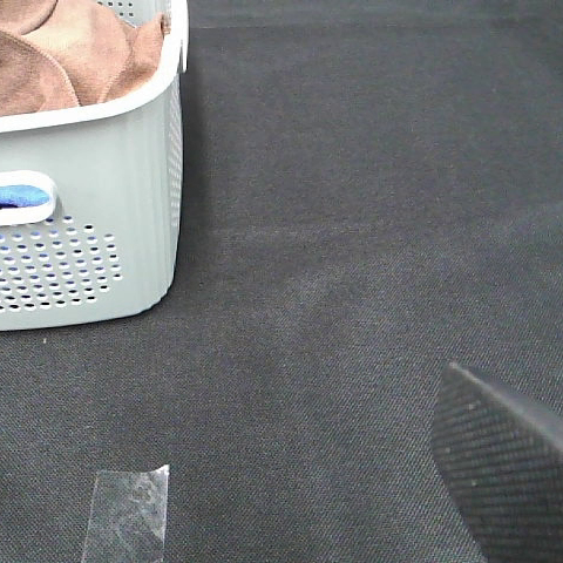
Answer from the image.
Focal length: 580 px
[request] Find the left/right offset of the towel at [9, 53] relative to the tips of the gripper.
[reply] My estimate is 14.8cm to the left.
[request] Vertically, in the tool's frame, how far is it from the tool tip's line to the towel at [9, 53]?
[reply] Go 5.9cm up.
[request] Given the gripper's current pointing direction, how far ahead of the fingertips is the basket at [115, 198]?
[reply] Something like 21.4cm.
